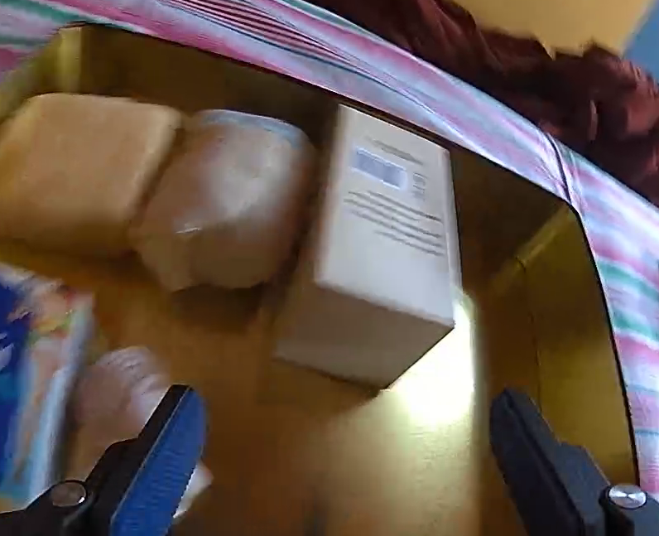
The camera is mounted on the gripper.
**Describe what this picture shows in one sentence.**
A gripper's two dark fingers are over a gold-coloured tray holding a pale carton, some brownish wrapped-looking items and a colourful blue package, with striped fabric around it.

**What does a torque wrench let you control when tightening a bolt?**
the tightening torque applied

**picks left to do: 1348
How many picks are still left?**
There are 1348 picks left to do.

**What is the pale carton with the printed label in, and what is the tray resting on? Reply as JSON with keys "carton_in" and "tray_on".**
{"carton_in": "gold tray", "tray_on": "striped cloth"}

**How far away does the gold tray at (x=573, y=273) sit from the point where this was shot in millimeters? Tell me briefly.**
234 mm.

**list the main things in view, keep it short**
gold tray, pale carton, brownish items, blue package, striped cloth, gripper fingers

